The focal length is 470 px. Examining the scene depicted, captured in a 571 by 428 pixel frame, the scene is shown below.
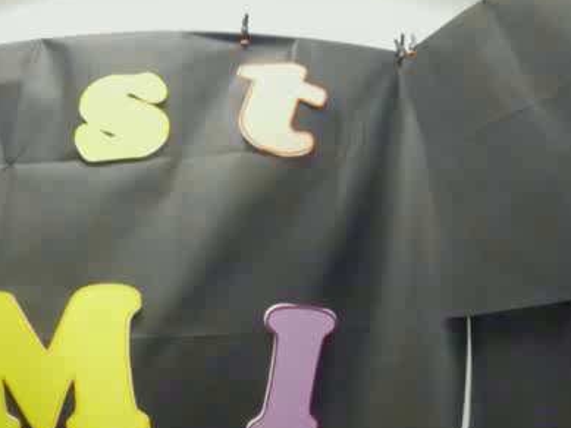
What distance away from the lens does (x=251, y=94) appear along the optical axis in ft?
3.259

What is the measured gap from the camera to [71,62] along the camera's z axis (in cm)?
97.8

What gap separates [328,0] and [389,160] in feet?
1.839

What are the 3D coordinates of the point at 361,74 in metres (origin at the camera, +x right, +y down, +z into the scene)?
(0.175, -0.386, 1.057)

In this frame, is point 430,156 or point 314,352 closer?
point 314,352

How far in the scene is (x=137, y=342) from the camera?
0.785m

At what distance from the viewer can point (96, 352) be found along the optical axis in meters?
0.752

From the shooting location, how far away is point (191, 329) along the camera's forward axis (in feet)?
2.677

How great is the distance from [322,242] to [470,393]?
43.6cm

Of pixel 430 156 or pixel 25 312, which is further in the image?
pixel 430 156

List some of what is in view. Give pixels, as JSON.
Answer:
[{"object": "white cord", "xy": [466, 395]}]

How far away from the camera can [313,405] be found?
0.824 m

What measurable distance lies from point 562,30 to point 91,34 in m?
1.002

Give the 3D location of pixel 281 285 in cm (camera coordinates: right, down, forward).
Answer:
(-0.8, 15.1, 87.4)

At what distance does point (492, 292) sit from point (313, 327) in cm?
34.0

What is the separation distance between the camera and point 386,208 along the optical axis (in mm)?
947

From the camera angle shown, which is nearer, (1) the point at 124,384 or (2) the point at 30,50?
(1) the point at 124,384

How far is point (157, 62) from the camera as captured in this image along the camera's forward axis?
1006 millimetres
